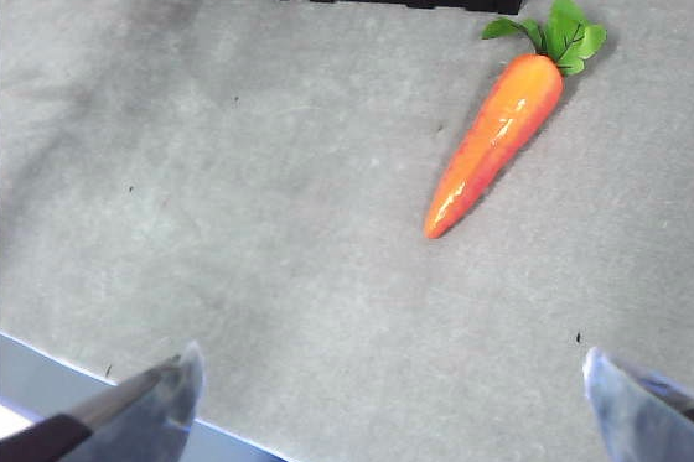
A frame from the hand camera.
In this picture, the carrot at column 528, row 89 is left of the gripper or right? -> Right!
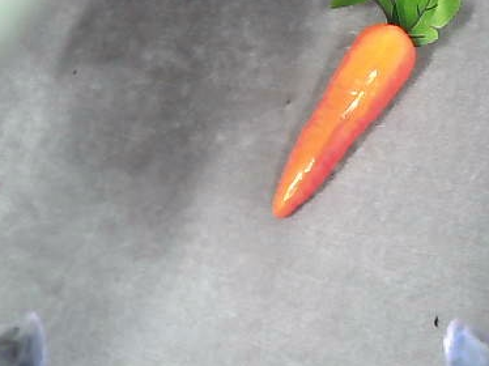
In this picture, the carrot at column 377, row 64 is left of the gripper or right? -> Right!
